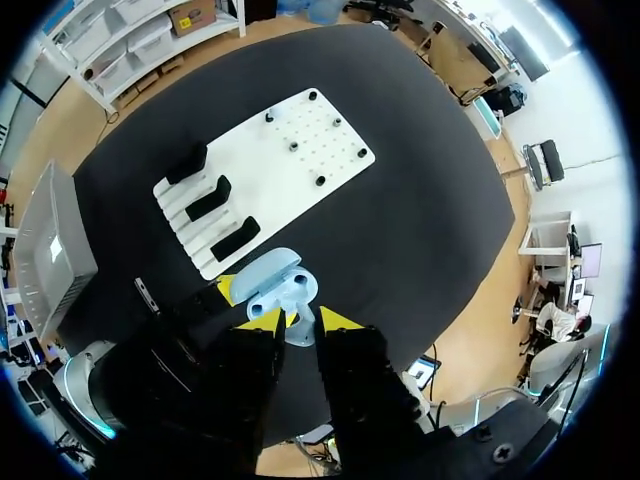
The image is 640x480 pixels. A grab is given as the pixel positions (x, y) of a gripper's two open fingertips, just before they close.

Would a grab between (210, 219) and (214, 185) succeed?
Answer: No

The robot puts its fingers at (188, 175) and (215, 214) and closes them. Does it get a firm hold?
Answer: No

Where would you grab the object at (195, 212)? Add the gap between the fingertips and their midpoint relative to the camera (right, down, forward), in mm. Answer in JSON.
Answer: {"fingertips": [[203, 189], [221, 215]], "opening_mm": 43, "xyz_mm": [-120, -39, 245]}

